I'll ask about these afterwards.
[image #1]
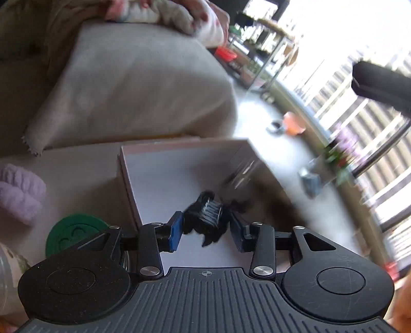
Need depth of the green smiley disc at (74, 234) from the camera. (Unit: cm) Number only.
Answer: 11
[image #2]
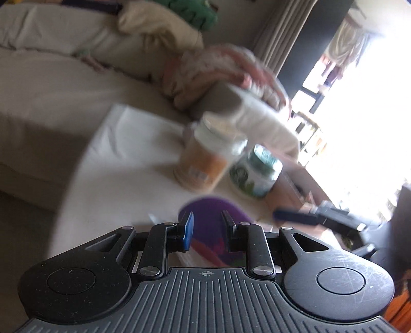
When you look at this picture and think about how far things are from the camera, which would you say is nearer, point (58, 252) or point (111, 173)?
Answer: point (58, 252)
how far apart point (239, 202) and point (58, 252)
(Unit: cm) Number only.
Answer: 28
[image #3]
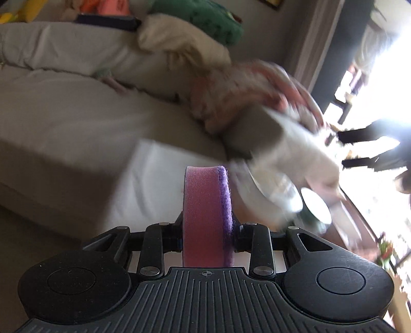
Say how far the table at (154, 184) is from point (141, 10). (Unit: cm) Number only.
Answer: 96
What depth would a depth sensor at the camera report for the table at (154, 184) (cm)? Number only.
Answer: 27
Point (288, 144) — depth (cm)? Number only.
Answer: 39
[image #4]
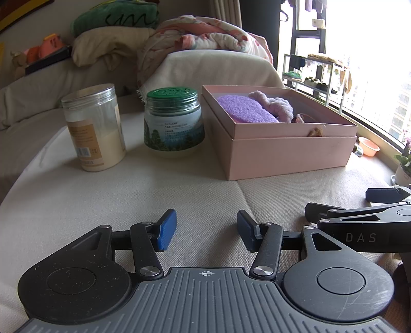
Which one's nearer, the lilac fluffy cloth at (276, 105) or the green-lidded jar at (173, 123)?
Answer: green-lidded jar
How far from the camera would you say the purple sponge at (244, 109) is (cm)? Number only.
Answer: 24
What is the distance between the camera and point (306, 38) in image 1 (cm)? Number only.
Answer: 166
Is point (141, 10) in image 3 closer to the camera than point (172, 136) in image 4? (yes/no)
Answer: no
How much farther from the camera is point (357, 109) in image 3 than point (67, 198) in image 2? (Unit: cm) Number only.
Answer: 185
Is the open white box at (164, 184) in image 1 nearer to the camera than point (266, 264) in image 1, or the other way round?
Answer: point (266, 264) in image 1
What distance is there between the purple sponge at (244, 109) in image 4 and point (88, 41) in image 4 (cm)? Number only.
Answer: 92
